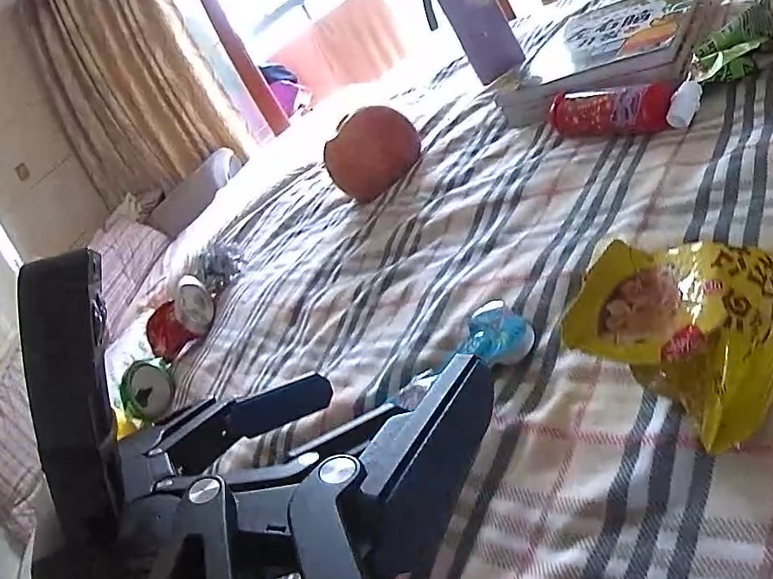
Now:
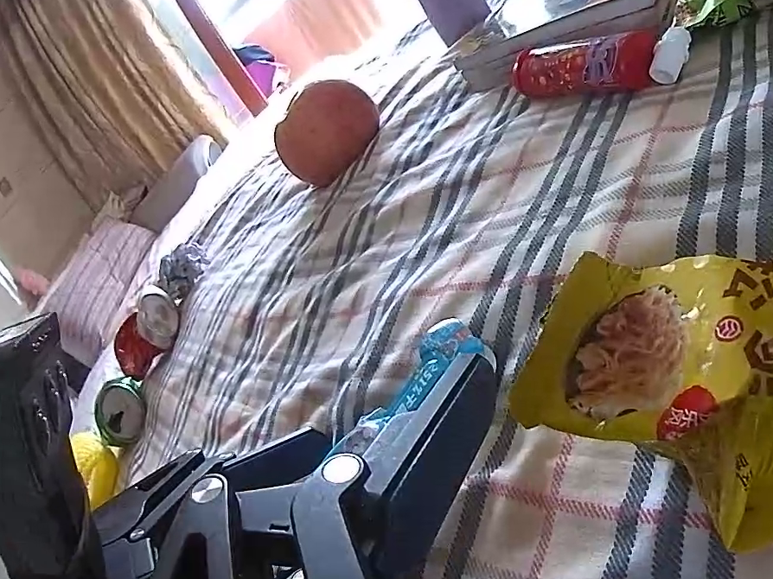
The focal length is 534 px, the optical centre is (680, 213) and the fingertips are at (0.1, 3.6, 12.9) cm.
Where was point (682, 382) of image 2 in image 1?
[679, 323]
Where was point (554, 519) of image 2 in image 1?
[575, 449]
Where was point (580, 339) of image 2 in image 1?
[608, 298]
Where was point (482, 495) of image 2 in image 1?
[516, 432]
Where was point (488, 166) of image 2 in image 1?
[526, 189]
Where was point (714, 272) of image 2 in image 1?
[705, 252]
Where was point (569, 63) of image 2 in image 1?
[599, 107]
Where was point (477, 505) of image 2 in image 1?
[512, 440]
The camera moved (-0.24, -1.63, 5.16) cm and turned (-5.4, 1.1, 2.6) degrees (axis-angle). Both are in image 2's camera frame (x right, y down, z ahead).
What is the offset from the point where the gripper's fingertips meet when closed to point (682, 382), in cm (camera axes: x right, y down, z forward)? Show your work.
In image 1: (679, 323)
Lens distortion: small
With the camera's turn undone = (679, 323) rotated by (5.4, -1.1, -2.6) degrees = (673, 272)
Disparity in y = 272 - 382 = -110 px
Pixels from centre = 272 - 213 = 59 px
Depth = (focal length * move down - pixels from centre * move ahead) / disparity = (534 * (-1.63) - 59 * 5.16) / (-110) = (-870.42 - 304.44) / (-110) = -1174.86 / (-110) = 10.7 cm
Right of the camera ≈ 0.0 cm
Down from the camera ≈ 3.5 cm
Offset = (right, down, depth) - fingertips = (0.0, 3.5, 10.7) - (0.1, 3.6, 12.9) = (-0.1, -0.1, -2.2) cm
Between the fingers? yes
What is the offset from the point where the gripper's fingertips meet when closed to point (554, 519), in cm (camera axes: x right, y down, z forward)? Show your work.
In image 1: (575, 449)
Lens distortion: too large to triangulate
Depth by eye ≈ 12.5 cm
Right of the camera ≈ -3.4 cm
Down from the camera ≈ 8.3 cm
Offset = (right, down, depth) - fingertips = (-3.4, 8.3, 12.5) - (0.1, 3.6, 12.9) = (-3.5, 4.7, -0.4) cm
Between the fingers? no
